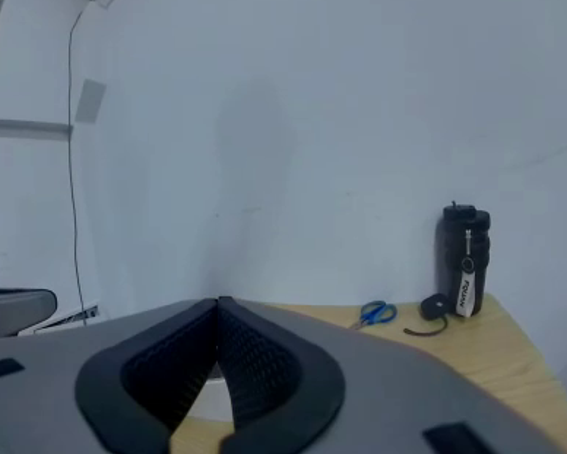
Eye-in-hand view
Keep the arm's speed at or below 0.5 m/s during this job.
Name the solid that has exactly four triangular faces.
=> A tetrahedron
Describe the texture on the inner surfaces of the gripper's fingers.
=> A fine, bumpy grid texture
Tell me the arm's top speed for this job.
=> The arm's top speed is 0.5 m/s.
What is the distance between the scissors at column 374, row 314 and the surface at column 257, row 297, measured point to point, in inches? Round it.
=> That's roughly 11 inches.
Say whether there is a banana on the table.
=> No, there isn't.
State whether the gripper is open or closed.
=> The gripper looks closed, with its finger tips touching.
